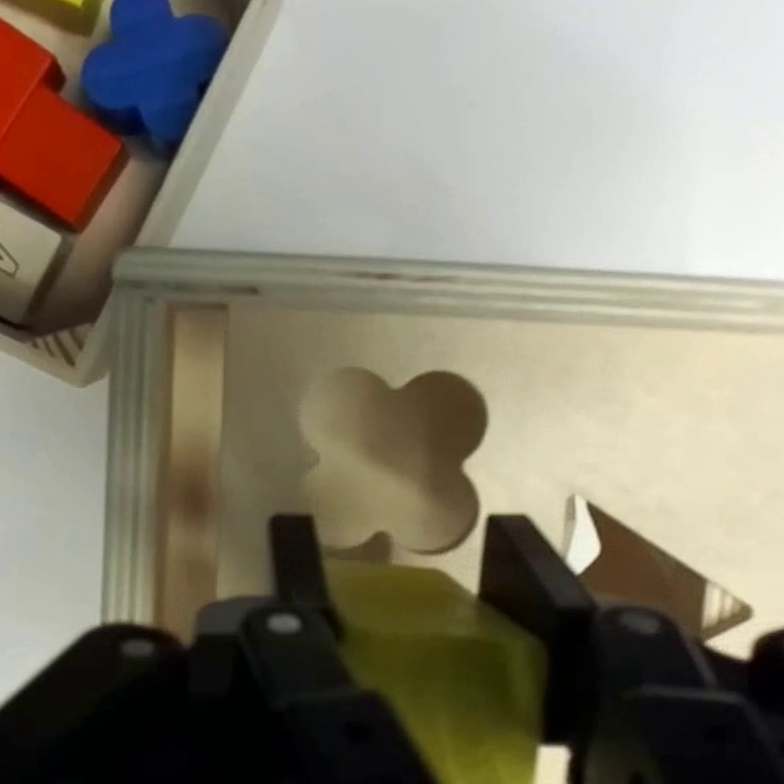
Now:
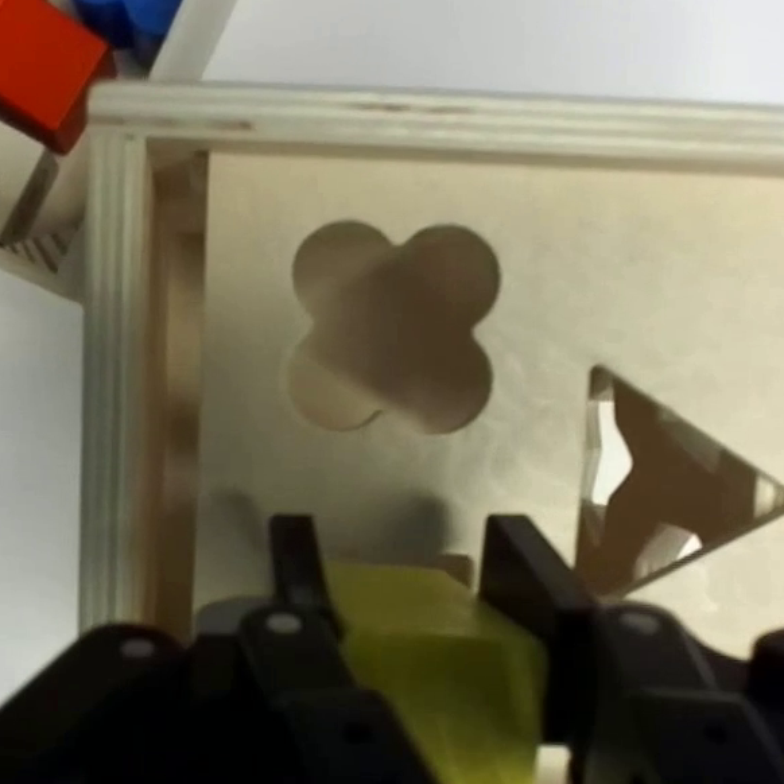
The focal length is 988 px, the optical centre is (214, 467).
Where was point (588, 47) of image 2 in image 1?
[574, 137]
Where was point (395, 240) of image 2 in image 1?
[393, 384]
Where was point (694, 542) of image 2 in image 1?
hidden
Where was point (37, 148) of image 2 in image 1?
[54, 238]
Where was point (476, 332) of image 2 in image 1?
[465, 464]
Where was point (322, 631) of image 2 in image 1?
on the gripper
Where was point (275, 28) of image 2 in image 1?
[279, 115]
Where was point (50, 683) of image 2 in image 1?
on the gripper
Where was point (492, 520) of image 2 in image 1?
on the gripper
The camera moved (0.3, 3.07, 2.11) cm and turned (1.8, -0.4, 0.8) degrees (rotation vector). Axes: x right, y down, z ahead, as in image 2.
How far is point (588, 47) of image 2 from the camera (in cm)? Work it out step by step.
Same point in image 1: (574, 137)
Lens distortion: small
With the camera's turn undone = (574, 137) rotated by (-1.8, 0.4, -0.8) degrees = (574, 165)
Disparity in y = 165 - 47 = 118 px
Pixels from centre = 165 - 467 = -302 px
Depth = (focal length * move down - pixels from centre * move ahead) / disparity = (988 * 3.07 - (-302) * 2.11) / 118 = (3033.16 - (-637.22)) / 118 = 3670.38 / 118 = 31.1 cm
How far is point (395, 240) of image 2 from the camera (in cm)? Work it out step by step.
Same point in image 1: (393, 384)
Lens distortion: small
With the camera's turn undone = (393, 384) rotated by (-1.8, 0.4, -0.8) degrees = (399, 413)
Disparity in y = 413 - 240 = 173 px
Pixels from centre = 413 - 467 = -54 px
Depth = (focal length * move down - pixels from centre * move ahead) / disparity = (988 * 3.07 - (-54) * 2.11) / 173 = (3033.16 - (-113.94)) / 173 = 3147.1 / 173 = 18.2 cm
